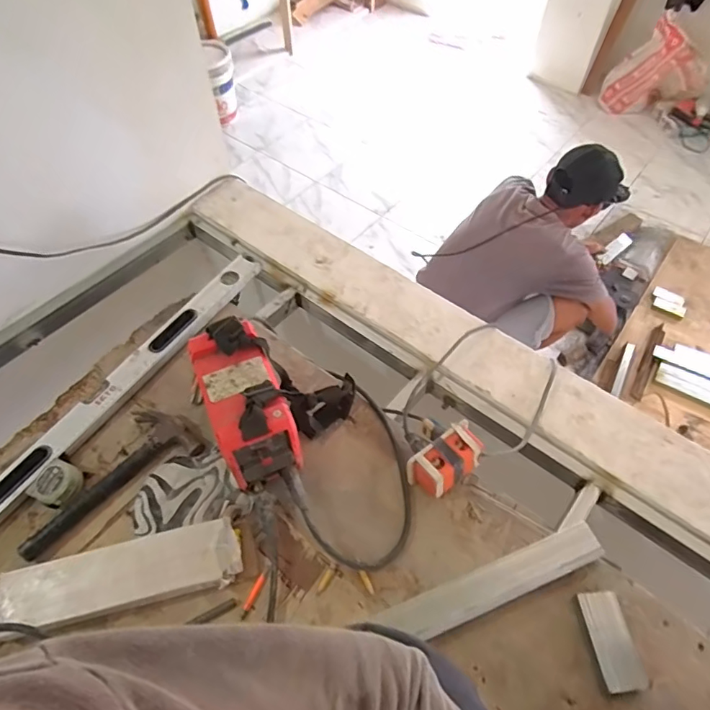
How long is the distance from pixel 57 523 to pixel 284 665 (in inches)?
25.40

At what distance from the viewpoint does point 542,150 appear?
2.356m

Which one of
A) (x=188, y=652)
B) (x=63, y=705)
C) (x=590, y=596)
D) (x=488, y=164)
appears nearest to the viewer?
(x=63, y=705)

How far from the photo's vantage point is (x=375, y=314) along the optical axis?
0.952 metres

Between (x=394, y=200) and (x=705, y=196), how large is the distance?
1315mm

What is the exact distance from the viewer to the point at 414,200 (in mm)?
2194

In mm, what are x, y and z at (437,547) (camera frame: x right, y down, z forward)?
(119, 277, 708)

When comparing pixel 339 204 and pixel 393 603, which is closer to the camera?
pixel 393 603

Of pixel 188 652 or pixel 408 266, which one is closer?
pixel 188 652

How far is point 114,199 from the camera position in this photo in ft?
3.687

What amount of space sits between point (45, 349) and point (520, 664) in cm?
103.9

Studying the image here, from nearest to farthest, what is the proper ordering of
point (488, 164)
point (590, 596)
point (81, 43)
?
point (590, 596), point (81, 43), point (488, 164)

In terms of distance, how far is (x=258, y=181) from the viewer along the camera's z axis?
2329 millimetres

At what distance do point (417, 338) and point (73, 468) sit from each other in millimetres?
611

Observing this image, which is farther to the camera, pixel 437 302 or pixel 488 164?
pixel 488 164

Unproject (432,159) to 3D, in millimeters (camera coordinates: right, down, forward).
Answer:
(370, -935, 2353)

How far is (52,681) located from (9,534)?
0.746m

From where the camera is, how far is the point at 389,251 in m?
2.055

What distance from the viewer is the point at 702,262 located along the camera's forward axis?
1.874 meters

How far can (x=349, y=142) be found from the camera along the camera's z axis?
95.41 inches

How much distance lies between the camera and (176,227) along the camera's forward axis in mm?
1131

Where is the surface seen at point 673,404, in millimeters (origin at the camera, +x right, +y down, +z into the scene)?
(1024, 159, 1582)

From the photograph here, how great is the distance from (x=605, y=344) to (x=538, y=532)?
3.803 feet
